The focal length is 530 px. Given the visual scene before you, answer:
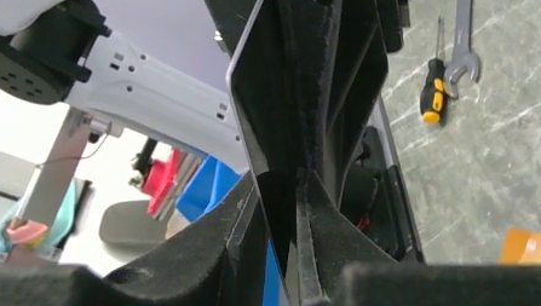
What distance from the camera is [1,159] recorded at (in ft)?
10.11

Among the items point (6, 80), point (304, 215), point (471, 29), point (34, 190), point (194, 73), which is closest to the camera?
point (304, 215)

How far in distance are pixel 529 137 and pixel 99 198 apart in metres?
2.90

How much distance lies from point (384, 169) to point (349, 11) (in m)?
0.44

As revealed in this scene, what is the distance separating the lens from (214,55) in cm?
81.7

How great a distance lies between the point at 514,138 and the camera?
0.44 meters

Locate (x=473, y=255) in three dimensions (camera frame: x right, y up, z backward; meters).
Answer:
(0.171, -0.086, -0.437)

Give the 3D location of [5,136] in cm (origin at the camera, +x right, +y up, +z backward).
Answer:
(-147.2, 10.0, -300.9)

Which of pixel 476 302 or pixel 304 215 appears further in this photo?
pixel 304 215

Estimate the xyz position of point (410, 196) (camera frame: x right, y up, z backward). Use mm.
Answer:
(147, -45, -546)

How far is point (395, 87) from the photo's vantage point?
66.0 cm

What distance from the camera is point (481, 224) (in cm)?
44.1

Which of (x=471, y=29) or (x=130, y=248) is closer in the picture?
(x=471, y=29)

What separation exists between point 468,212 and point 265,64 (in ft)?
1.21

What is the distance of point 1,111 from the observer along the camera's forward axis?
2.92 m

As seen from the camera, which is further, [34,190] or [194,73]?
[34,190]

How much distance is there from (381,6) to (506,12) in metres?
0.40

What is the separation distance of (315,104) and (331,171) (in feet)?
0.07

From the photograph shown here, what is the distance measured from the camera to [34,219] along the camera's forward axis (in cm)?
102.8

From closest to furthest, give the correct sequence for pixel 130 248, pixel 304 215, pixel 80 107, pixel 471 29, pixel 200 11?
pixel 304 215
pixel 80 107
pixel 471 29
pixel 200 11
pixel 130 248

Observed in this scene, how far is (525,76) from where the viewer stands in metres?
0.46

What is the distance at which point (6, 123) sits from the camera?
2.96 meters

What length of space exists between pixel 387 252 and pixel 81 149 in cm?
76.5
